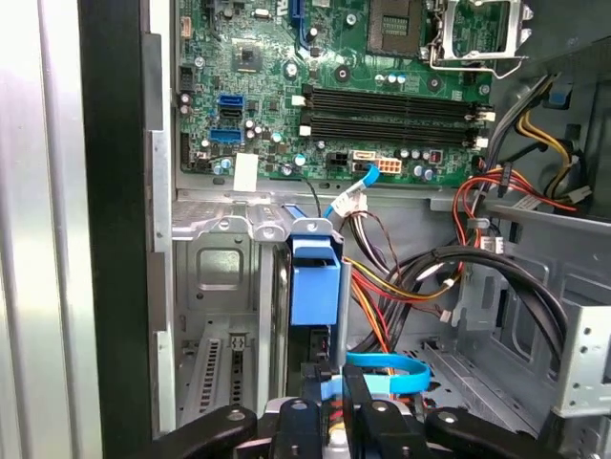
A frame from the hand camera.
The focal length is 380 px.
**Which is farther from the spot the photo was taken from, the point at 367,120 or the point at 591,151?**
the point at 591,151

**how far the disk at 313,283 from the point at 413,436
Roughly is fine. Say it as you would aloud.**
nine centimetres

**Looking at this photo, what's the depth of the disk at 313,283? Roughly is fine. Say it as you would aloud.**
seventeen centimetres

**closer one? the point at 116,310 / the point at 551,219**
the point at 116,310

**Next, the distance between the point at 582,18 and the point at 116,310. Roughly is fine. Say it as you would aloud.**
thirty-one centimetres

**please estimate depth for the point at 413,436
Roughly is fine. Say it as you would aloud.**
nine centimetres

